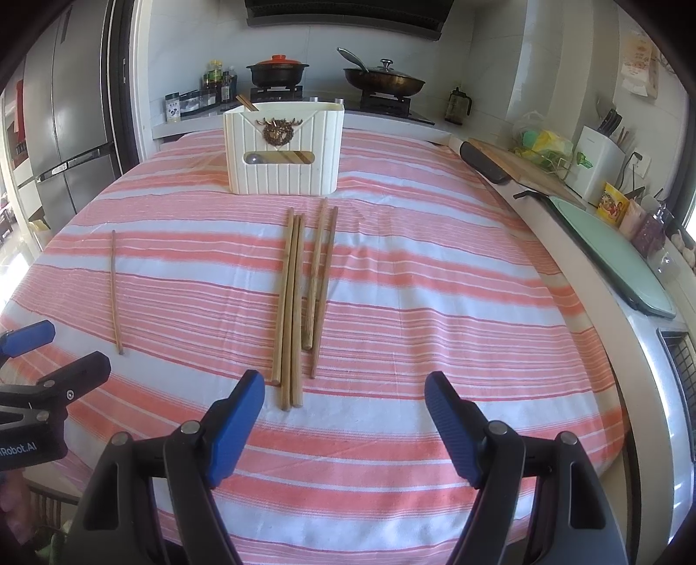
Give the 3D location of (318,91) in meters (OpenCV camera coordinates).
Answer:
(-0.124, -1.027, 1.012)

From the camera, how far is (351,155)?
0.50m

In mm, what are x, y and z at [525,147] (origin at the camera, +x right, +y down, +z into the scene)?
(614, -516, 636)

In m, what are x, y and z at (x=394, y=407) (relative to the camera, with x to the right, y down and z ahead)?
(0.034, 0.070, 0.164)

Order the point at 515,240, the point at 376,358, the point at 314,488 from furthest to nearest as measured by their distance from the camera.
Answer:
the point at 515,240
the point at 376,358
the point at 314,488

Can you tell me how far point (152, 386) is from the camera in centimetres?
14.9

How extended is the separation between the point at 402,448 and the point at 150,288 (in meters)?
0.26

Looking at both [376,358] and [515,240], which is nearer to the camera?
[376,358]

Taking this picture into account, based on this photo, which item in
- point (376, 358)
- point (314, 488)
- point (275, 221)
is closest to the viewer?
point (314, 488)

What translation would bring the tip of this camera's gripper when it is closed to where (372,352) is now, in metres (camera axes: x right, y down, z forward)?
(0.020, 0.002, 0.066)

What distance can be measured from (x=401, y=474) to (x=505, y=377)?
121 mm

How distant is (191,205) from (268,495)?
365mm

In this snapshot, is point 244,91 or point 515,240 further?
point 244,91

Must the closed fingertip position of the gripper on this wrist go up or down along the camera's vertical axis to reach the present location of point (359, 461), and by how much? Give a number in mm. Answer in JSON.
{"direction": "down", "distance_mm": 58}

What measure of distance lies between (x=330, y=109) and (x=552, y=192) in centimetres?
44.8

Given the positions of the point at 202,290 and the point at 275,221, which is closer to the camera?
the point at 202,290

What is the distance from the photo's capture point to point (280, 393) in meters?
0.16

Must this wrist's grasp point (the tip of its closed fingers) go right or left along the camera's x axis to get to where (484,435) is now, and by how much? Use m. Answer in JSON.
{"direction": "right", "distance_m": 0.043}

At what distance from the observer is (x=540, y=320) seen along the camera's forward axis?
234mm

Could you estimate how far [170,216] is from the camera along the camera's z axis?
301 millimetres

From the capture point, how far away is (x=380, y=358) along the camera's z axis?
19.2cm

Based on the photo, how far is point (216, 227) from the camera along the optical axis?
0.29 m

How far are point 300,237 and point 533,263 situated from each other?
1.040 feet

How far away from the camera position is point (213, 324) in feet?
0.64

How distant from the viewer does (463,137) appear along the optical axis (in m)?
0.69

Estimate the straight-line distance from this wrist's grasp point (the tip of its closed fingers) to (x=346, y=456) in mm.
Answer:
56

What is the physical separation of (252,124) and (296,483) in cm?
36.6
